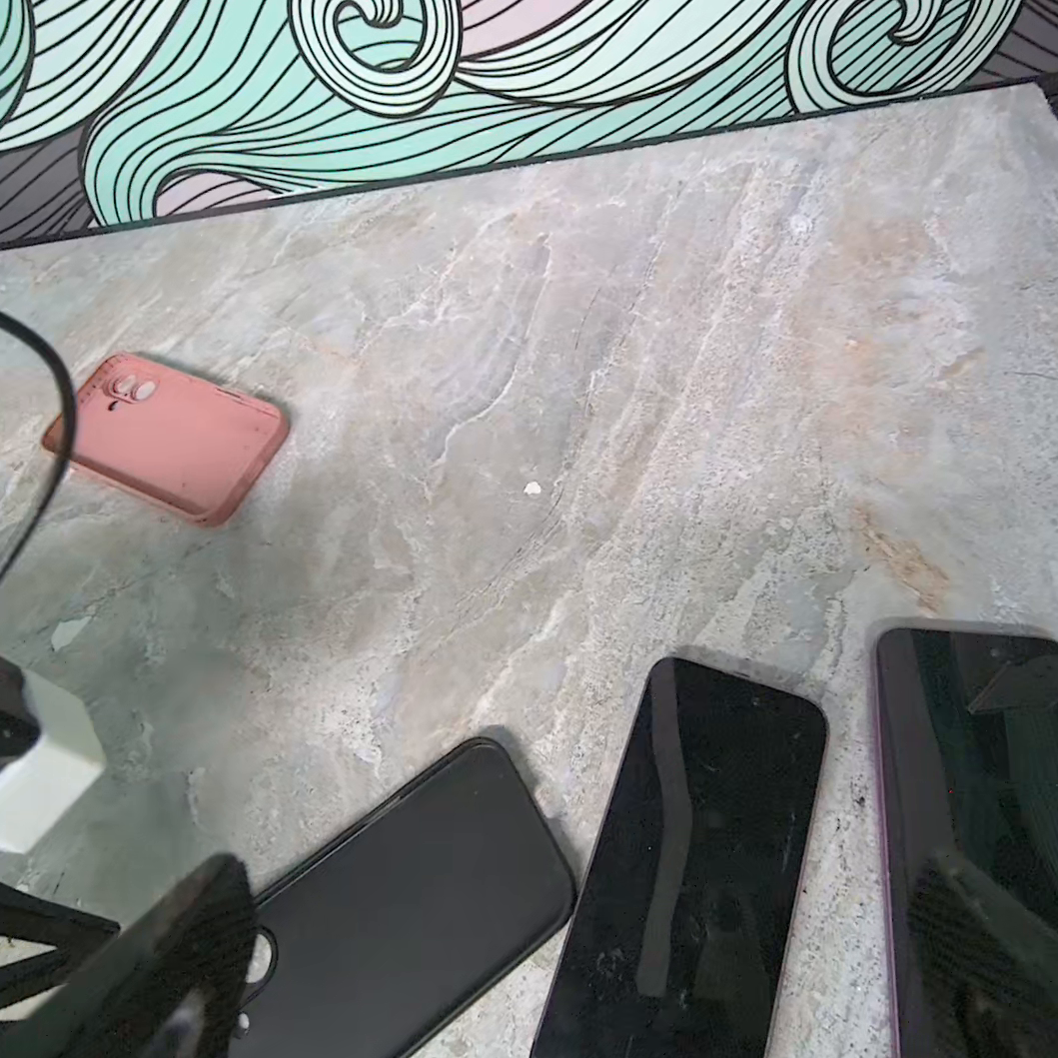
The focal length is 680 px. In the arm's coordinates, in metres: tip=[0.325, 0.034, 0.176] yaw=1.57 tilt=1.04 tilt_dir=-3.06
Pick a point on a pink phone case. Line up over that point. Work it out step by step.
Pink phone case: at (173, 438)
Spot straight below the gripper: (640, 934)
Gap right in the image ≈ -0.260 m
Gap up in the image ≈ 0.240 m
Image right, in the arm's axes = (cos(yaw), sin(yaw)) = (cos(1.57), sin(1.57)) = (0.001, 1.000)
Image up, in the arm's axes = (-sin(yaw), cos(yaw)) = (-1.000, 0.001)
Move = gap right × image right + gap up × image up = -0.260 × (0.001, 1.000) + 0.240 × (-1.000, 0.001) = (-0.240, -0.260) m
Target = tip + move = (0.325, 0.034) + (-0.240, -0.260) = (0.085, -0.226) m
Length of the move = √((-0.240)² + (-0.260)²) = 0.354 m
Already lined up (within 0.02 m)? 0.354 ≥ 0.02, so no
